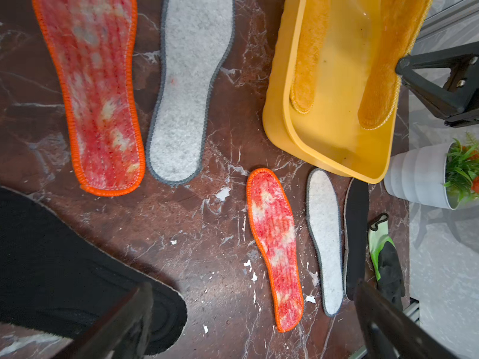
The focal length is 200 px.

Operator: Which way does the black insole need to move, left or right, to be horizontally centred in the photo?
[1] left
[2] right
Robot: [2] right
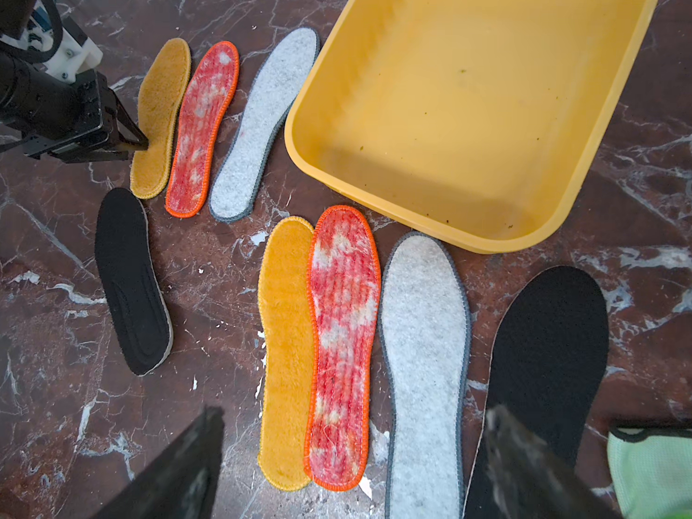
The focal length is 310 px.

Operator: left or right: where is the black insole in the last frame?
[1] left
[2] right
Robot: [2] right
